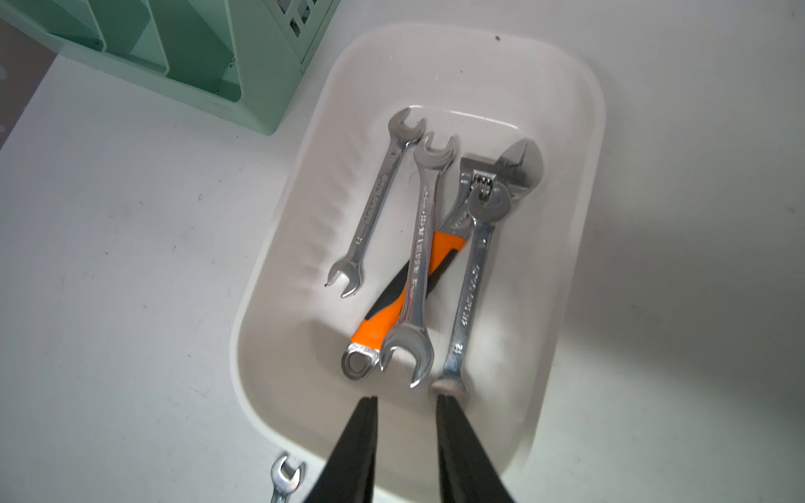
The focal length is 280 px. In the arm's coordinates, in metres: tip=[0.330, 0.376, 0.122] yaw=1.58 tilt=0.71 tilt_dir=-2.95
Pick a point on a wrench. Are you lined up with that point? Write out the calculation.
Wrench: at (403, 135)
Spot straight below the gripper: (424, 366)
Offset right in the image: about -0.015 m
Offset up in the image: about 0.166 m
Image right, in the arm's axes = (cos(yaw), sin(yaw)) = (cos(1.58), sin(1.58)) = (-0.009, 1.000)
Image up, in the arm's axes = (-sin(yaw), cos(yaw)) = (-1.000, -0.009)
Move = offset right * image right + offset up * image up = -0.015 * (-0.009, 1.000) + 0.166 * (-1.000, -0.009) = (-0.166, -0.016) m
Goal = tip + move = (0.330, 0.376) + (-0.166, -0.016) = (0.164, 0.360) m
Distance to move = sqrt((-0.166)^2 + (-0.016)^2) = 0.167 m
Lined up (within 0.02 m)? 0.167 >= 0.02, so no
